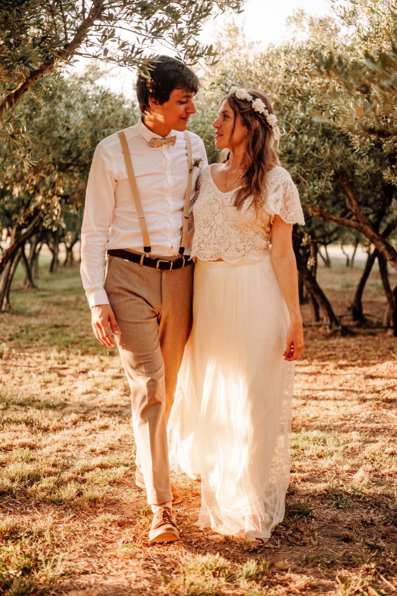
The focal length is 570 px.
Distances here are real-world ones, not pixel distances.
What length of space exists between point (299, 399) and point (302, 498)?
3600 mm

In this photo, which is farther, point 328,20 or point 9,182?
point 9,182

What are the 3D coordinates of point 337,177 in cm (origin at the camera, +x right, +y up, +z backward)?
(248, 215, -1015)

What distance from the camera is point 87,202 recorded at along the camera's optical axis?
11.8 ft

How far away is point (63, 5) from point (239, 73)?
6306mm

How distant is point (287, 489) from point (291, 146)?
6035 mm

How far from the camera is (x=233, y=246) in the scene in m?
3.72

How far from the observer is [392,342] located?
12.1 m

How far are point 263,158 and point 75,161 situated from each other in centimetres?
878

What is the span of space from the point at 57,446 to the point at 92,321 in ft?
8.39

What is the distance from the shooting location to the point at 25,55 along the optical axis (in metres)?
3.28

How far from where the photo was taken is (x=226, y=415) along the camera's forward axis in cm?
384

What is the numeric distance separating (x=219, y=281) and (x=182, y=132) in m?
1.06

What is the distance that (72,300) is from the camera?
21875mm

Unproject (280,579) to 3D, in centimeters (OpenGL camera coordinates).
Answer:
(45, -155, -314)

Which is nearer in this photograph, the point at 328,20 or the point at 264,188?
the point at 264,188

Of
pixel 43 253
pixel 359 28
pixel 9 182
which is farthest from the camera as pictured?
pixel 43 253

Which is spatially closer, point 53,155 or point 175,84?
point 175,84

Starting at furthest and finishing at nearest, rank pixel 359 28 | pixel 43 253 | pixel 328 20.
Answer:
pixel 43 253, pixel 328 20, pixel 359 28

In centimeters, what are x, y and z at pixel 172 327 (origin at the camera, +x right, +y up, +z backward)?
(-17, -20, -382)

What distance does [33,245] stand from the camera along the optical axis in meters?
24.6

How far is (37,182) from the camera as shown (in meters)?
12.3

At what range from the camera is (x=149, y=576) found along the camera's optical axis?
124 inches
